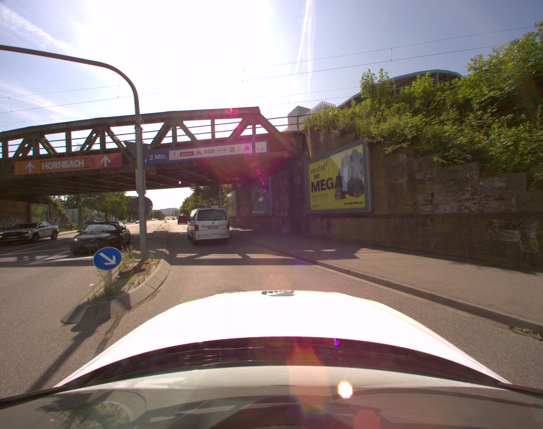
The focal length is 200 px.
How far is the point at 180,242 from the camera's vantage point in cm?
1211

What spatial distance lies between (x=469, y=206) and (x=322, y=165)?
5.70m

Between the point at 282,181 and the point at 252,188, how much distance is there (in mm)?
4781

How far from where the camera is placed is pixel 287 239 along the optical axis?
1058 cm

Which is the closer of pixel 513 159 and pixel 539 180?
pixel 539 180

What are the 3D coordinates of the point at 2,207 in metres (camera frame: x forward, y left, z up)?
(20.50, 27.49, 0.62)

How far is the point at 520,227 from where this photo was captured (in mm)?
4563

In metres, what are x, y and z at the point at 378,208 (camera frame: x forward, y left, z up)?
(7.69, -3.92, 0.17)

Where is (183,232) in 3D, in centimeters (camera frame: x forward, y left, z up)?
(1974, 894, -184)

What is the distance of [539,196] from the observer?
171 inches

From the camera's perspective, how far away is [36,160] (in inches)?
599

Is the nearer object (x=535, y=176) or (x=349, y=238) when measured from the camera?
(x=535, y=176)

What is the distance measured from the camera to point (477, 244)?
5145 mm

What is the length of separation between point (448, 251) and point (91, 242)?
43.7ft

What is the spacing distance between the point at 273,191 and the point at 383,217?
29.0 feet

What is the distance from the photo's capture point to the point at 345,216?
9.06 metres

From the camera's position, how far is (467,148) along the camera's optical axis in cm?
548

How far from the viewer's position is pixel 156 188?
24.4 meters

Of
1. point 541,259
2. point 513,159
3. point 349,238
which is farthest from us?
point 349,238

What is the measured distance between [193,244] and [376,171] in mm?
9129

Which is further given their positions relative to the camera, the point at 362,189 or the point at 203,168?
the point at 203,168

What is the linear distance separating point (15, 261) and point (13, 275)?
3507 millimetres

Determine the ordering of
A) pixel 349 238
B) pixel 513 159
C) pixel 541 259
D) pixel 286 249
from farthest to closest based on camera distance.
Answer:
pixel 349 238
pixel 286 249
pixel 513 159
pixel 541 259
